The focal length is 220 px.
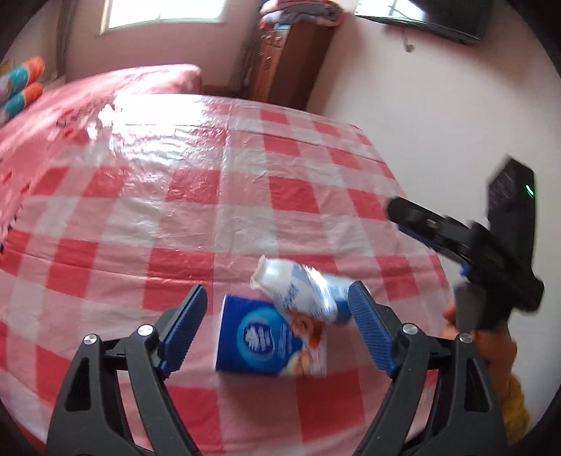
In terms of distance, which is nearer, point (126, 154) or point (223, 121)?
point (126, 154)

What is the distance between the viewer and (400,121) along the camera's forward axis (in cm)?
65.8

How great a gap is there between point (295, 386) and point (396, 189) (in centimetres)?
35.3

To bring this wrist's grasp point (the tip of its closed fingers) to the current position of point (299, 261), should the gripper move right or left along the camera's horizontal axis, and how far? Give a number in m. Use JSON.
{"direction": "right", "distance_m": 0.021}

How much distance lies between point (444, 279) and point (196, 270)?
32.6 centimetres

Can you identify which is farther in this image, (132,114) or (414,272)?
(132,114)

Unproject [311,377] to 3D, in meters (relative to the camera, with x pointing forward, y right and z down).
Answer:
(0.136, 0.026, 0.114)

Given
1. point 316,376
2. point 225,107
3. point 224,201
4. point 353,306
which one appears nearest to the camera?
point 353,306

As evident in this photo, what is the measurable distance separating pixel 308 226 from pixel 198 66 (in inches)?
98.38

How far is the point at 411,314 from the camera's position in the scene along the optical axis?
0.629 feet

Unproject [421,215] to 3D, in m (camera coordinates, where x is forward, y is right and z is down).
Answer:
(0.121, 0.097, -0.009)

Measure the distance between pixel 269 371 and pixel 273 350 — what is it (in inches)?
0.59

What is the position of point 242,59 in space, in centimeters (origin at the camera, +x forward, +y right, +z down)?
(174.9, -36.6, -179.8)

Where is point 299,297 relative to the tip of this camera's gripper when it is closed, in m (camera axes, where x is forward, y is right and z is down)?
(0.008, 0.015, 0.011)

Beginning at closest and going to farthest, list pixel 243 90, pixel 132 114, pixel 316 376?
pixel 316 376 → pixel 132 114 → pixel 243 90

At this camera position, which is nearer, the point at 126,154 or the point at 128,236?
the point at 128,236

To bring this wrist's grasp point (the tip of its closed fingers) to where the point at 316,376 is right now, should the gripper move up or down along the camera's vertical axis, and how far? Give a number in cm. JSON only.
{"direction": "down", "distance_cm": 8.0}

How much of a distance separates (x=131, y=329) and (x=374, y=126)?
102.1 centimetres

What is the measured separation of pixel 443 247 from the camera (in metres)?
0.108

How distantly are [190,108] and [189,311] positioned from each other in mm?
381

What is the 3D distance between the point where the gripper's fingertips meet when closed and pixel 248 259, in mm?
62

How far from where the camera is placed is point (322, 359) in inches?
5.02

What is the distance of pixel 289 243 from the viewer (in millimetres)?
208

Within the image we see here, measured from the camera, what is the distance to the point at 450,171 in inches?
19.10

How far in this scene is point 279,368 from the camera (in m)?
0.117

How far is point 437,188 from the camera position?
545mm

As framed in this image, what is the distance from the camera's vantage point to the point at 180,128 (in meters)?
0.286
